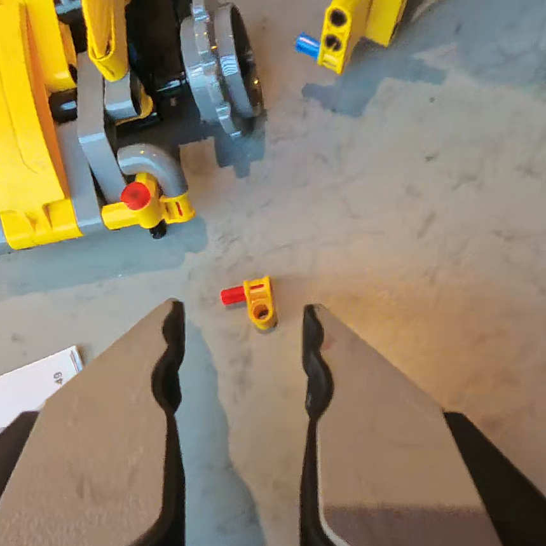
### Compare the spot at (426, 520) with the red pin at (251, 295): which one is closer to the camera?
The spot at (426, 520).

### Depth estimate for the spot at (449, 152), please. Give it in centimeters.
Roughly 16.7 cm.

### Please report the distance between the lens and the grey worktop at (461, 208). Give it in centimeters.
Roughly 16.0 cm.

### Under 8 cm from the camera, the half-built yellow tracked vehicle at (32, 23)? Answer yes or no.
No.

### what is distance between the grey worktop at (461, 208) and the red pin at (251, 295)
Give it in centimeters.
Roughly 6.7 cm.

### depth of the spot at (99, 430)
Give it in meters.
Roughly 0.084 m.

